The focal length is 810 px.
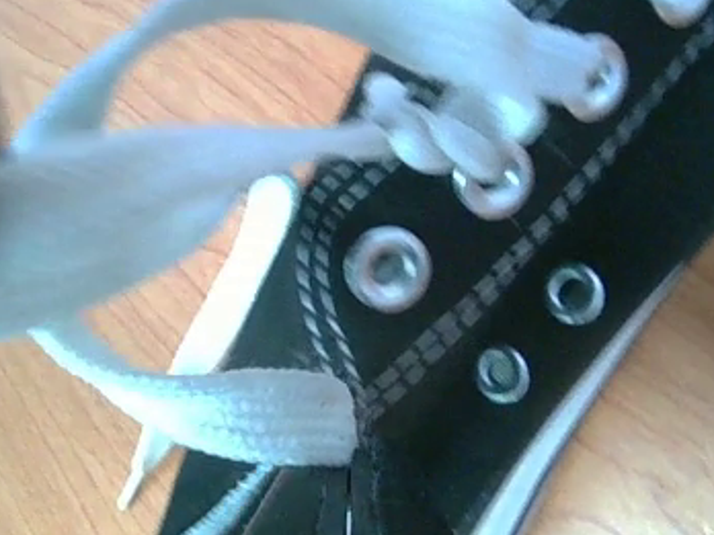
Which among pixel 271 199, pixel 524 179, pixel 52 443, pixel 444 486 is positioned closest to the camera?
pixel 524 179

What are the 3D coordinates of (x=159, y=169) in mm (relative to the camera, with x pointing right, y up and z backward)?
(-20, 10, -80)

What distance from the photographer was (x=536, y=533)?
156 millimetres

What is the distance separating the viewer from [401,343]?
11.5cm

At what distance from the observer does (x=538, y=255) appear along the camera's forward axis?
0.380 feet

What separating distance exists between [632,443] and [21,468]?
0.189 meters

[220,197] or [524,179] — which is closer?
[220,197]

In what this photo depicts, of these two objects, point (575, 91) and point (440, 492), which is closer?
point (575, 91)

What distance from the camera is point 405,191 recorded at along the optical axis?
0.107 metres

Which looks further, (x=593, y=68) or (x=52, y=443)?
(x=52, y=443)

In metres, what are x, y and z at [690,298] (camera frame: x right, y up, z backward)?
(0.058, -0.005, -0.142)

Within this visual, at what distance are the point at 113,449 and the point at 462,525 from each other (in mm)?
126

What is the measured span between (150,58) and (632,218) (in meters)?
0.164

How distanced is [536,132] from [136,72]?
0.538 feet

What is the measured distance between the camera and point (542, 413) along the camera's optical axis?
0.127 metres

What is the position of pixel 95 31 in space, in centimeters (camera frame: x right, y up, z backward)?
(-8.4, 7.6, -25.1)

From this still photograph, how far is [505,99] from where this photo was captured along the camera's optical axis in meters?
0.097

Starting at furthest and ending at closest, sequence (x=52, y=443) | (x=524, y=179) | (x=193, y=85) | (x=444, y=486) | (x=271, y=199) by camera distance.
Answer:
(x=52, y=443) > (x=193, y=85) > (x=271, y=199) > (x=444, y=486) > (x=524, y=179)

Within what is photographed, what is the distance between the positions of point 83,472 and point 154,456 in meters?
0.033

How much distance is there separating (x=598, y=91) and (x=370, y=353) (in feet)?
0.155

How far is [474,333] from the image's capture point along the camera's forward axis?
4.65 inches

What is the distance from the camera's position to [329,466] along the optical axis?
8.2cm

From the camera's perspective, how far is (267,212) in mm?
191
